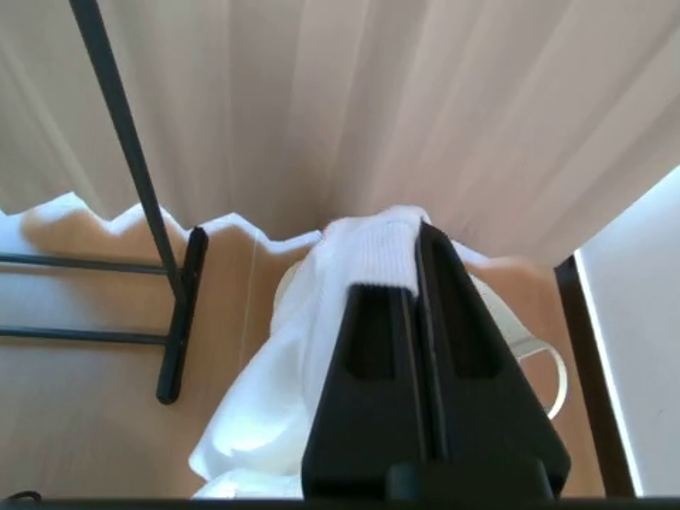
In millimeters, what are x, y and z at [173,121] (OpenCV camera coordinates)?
(-290, -235, 833)

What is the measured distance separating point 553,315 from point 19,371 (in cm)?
121.1

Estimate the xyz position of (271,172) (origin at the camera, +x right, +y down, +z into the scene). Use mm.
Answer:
(-136, -167, 947)

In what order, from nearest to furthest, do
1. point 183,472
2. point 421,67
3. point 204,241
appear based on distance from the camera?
point 421,67
point 183,472
point 204,241

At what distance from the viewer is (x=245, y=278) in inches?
43.59

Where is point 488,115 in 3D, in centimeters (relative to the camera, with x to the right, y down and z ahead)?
(25.9, -24.2, 78.7)

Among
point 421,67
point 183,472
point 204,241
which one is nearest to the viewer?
point 421,67

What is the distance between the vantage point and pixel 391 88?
0.730 m

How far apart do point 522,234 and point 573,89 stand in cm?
44.7

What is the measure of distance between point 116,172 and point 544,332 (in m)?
1.073

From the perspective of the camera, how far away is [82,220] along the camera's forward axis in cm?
111.8

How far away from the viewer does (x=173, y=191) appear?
1029mm

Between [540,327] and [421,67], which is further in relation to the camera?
[540,327]

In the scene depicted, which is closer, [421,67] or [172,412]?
[421,67]

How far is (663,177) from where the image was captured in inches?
34.50

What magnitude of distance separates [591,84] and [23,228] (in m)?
1.195

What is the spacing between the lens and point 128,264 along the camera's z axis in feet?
3.510

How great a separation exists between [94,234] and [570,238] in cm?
113.7

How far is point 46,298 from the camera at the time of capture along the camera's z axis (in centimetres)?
101.3

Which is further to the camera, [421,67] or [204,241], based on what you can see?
[204,241]

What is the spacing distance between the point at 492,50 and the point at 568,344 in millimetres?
799

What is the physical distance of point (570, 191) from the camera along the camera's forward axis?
3.181 feet

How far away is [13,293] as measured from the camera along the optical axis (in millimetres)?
1008
